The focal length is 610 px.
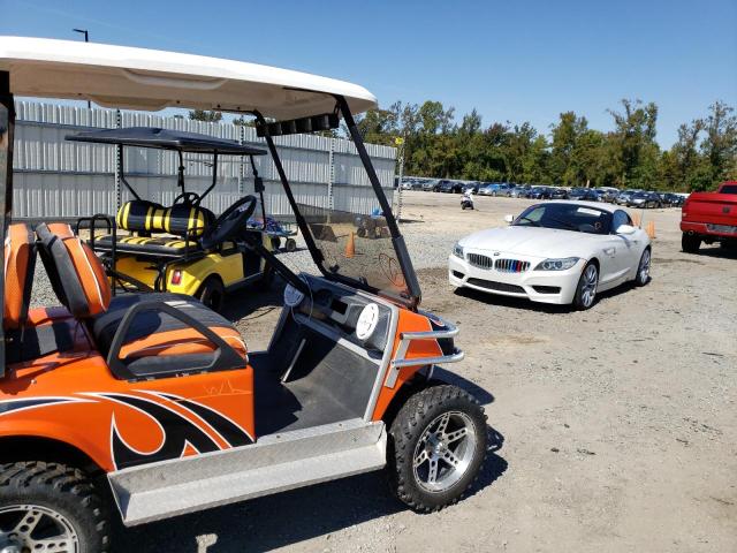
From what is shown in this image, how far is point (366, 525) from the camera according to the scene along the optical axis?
3.19 m

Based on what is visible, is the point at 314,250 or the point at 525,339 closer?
the point at 314,250

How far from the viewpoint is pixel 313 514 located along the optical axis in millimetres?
3273

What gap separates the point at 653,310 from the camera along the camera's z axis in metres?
8.62

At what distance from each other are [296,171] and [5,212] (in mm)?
3813

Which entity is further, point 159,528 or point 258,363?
point 258,363

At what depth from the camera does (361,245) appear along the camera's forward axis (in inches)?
145

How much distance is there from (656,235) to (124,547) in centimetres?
2221

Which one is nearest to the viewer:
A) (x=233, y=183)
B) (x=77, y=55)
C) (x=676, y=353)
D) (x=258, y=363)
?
(x=77, y=55)

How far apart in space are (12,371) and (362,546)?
5.88 feet

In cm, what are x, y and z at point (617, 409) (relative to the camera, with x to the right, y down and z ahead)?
(204, 109, 495)

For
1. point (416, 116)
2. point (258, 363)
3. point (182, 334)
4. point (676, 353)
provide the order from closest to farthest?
1. point (182, 334)
2. point (258, 363)
3. point (676, 353)
4. point (416, 116)

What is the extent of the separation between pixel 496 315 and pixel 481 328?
0.78 metres

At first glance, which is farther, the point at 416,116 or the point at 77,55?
the point at 416,116

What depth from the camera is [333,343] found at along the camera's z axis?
12.2 feet

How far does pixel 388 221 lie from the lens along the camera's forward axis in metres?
3.24

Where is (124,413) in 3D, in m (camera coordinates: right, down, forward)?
(-0.97, 0.54, 2.42)

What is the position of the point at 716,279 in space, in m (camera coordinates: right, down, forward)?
(6.71, 0.06, 11.65)

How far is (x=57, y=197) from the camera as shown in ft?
41.8

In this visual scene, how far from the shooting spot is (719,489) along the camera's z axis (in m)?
3.76

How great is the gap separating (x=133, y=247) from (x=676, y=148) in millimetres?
67937

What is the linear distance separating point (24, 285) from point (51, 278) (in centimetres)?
36

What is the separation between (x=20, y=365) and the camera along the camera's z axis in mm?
2381
